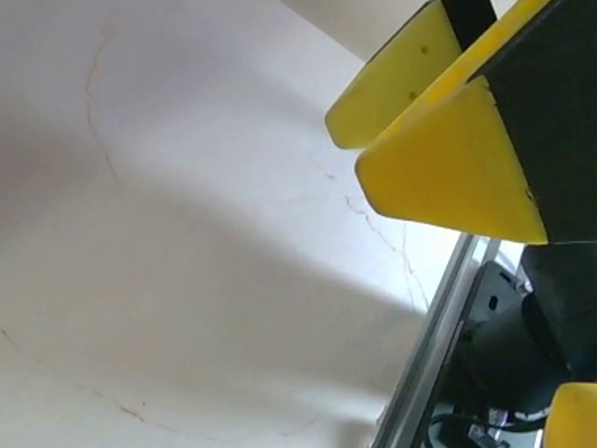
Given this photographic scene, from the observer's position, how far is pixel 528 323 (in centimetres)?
37.8

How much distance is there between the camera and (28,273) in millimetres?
322

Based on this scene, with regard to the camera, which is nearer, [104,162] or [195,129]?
[104,162]

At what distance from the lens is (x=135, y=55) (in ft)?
1.53

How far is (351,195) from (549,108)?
0.37 meters

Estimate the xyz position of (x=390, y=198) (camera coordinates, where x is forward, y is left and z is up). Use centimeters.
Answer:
(14.2, -2.0, 0.6)

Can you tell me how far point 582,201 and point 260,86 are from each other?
1.376 feet

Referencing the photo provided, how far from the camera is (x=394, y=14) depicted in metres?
0.65

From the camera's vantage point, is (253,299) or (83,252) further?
(253,299)

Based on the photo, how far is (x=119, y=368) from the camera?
31.7 cm

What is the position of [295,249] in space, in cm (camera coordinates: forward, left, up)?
(42.6, 0.3, -1.7)

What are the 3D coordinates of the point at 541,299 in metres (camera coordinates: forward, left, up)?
(0.360, -0.133, -0.041)

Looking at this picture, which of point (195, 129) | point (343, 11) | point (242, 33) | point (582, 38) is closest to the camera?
point (582, 38)

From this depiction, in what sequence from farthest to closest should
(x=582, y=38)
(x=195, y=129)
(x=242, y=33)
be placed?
(x=242, y=33) > (x=195, y=129) > (x=582, y=38)

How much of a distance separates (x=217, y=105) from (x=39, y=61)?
0.14 m

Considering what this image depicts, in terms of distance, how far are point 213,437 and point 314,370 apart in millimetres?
79

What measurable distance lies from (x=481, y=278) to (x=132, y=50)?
322 millimetres

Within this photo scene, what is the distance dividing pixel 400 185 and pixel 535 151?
0.03 m

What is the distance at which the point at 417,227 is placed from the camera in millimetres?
502

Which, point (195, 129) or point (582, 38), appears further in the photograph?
point (195, 129)

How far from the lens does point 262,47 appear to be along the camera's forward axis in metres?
0.55

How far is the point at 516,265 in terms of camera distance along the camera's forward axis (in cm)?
52.9

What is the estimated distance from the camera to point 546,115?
4.66 inches
